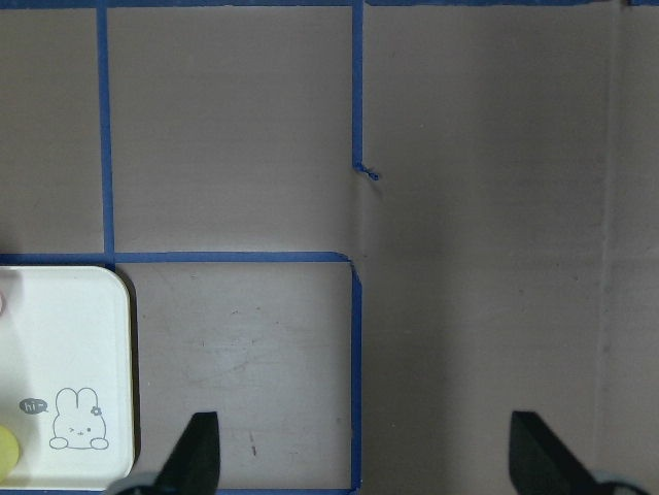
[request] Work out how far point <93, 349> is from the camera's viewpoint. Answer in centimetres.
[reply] 46.8 centimetres or so.
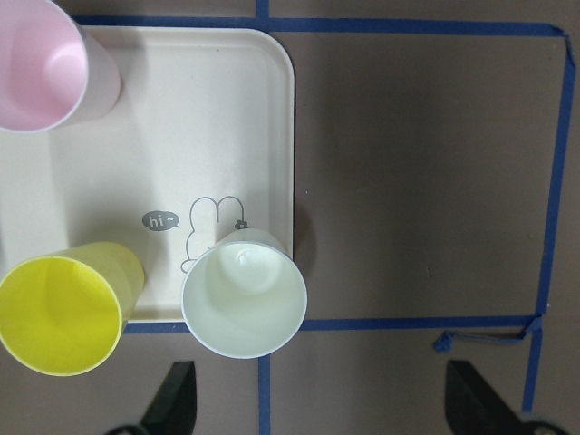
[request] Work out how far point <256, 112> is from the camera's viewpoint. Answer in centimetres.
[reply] 28.4 centimetres or so.
